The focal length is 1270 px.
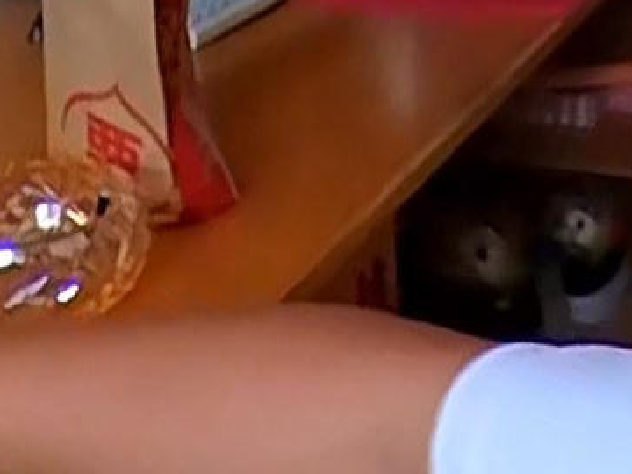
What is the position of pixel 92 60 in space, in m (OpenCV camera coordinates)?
(-0.130, -0.103, 0.733)

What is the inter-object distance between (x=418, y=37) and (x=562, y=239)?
2.130 feet

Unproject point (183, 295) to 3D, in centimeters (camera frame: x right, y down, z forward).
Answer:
(-7.9, 3.5, 75.9)

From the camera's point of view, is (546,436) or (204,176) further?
(204,176)

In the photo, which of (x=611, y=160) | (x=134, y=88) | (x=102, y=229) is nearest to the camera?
(x=102, y=229)

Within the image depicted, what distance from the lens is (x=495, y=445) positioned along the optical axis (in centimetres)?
33.9

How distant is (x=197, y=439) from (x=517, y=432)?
0.402 feet

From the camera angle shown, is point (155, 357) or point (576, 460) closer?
point (576, 460)

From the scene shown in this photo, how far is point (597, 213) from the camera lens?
5.664ft

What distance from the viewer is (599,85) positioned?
6.111 ft

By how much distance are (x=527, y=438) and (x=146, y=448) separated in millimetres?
146

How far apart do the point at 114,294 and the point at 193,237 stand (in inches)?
4.39

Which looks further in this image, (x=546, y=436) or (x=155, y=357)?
(x=155, y=357)

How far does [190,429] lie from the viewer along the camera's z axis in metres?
0.417

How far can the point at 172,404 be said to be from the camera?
417 mm

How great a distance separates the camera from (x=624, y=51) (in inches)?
68.76

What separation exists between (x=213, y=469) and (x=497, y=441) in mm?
118

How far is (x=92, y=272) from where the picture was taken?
0.643 m

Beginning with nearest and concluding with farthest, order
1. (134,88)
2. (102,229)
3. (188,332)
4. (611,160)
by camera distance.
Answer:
(188,332) → (102,229) → (134,88) → (611,160)

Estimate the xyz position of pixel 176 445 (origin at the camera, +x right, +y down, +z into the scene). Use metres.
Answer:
(-0.046, 0.069, 0.421)

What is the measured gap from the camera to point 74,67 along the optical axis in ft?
2.449

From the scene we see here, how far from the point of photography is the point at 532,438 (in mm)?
333

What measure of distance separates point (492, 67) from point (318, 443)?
849 mm
